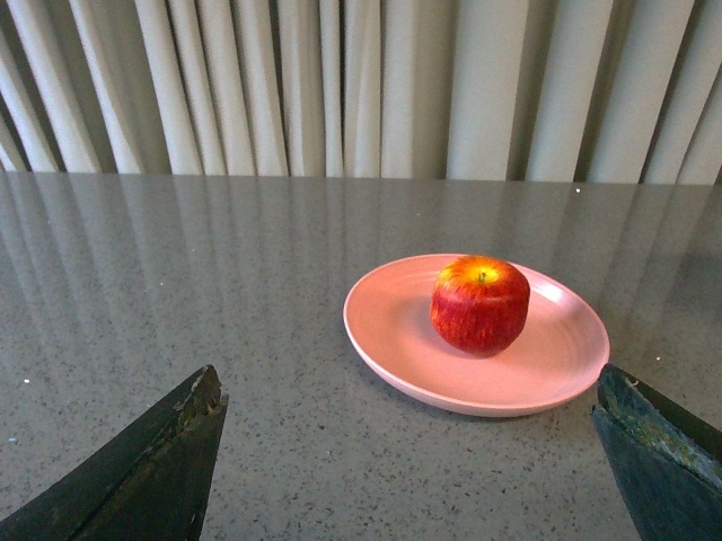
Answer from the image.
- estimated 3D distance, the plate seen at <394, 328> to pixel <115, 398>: 21 cm.
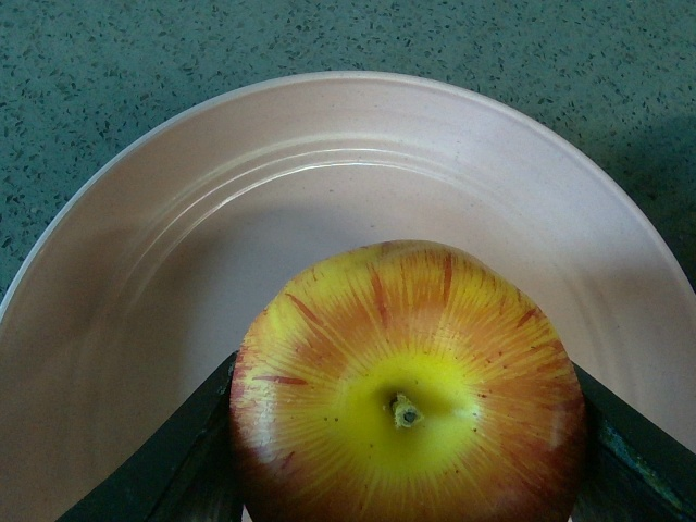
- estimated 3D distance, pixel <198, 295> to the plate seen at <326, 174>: 6 cm.
